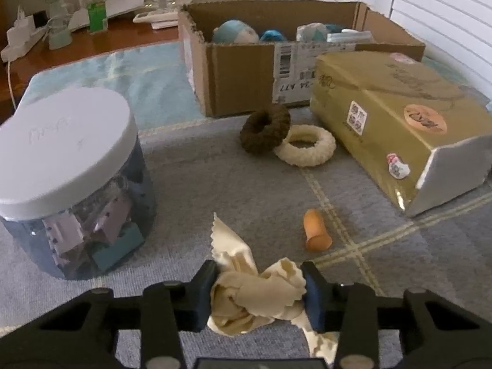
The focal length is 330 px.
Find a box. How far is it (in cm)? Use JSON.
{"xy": [426, 141], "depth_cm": 16.6}
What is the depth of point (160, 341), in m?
0.07
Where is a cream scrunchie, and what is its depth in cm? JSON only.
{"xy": [313, 155], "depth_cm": 22.7}
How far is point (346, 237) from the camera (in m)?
0.19
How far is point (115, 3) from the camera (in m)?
0.68
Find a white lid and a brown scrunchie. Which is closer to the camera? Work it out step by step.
White lid: pixel (61, 147), depth: about 13.8 cm
Brown scrunchie: pixel (264, 129), depth: about 22.6 cm
Comparison: 13.8 < 22.6
Closer: white lid
